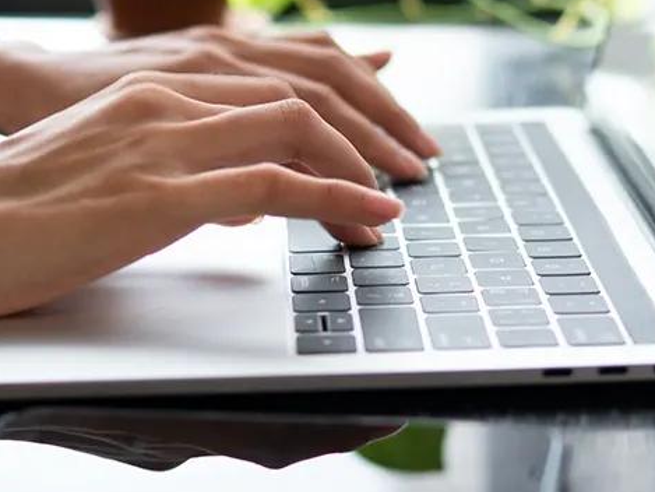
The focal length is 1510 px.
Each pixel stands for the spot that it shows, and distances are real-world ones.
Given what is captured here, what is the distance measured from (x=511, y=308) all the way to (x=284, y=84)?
0.19 m

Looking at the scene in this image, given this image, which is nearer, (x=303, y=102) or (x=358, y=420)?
(x=358, y=420)

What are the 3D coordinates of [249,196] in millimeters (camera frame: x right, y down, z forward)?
(-33, -21, 639)

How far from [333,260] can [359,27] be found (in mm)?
679

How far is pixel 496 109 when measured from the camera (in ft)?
3.44

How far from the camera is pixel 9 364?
591 millimetres

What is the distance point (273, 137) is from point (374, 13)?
31.3 inches

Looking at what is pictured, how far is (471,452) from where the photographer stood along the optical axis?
513 mm

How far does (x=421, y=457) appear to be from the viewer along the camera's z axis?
1.66ft

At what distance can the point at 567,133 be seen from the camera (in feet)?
3.08

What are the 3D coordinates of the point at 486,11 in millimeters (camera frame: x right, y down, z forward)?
(145, -213, 1362)

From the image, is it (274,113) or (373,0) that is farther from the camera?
(373,0)

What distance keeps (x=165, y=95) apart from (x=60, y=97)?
0.62ft

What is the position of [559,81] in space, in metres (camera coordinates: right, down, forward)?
(0.18, -0.13, 1.14)

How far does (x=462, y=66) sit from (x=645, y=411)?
649 millimetres

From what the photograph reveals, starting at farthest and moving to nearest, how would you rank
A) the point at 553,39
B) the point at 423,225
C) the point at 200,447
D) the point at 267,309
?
the point at 553,39 > the point at 423,225 > the point at 267,309 > the point at 200,447

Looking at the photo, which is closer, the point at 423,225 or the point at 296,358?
the point at 296,358

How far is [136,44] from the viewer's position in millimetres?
918

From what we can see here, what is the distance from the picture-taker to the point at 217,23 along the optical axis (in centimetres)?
113

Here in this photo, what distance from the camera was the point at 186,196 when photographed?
2.08ft

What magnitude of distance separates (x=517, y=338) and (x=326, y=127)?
0.52ft

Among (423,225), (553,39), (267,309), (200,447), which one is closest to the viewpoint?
(200,447)

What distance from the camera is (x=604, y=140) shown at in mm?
914
